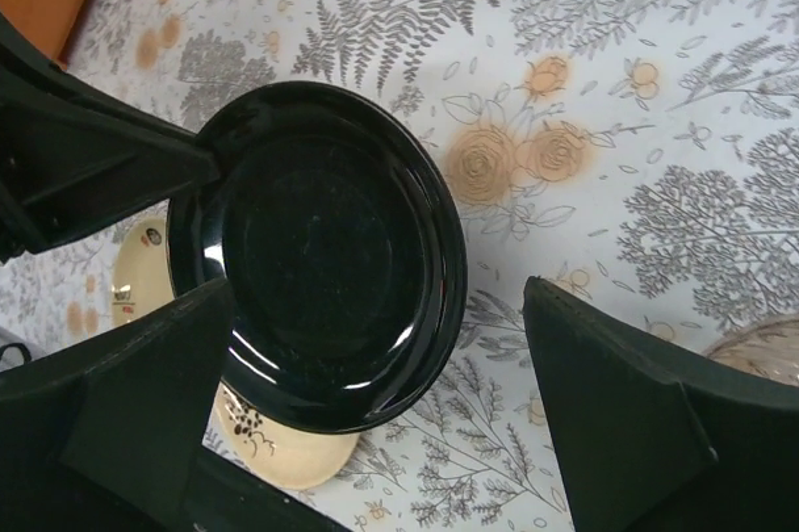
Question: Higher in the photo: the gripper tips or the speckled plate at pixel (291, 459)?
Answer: the gripper tips

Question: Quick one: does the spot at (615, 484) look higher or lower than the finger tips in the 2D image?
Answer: lower

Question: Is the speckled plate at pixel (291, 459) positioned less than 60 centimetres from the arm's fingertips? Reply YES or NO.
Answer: YES

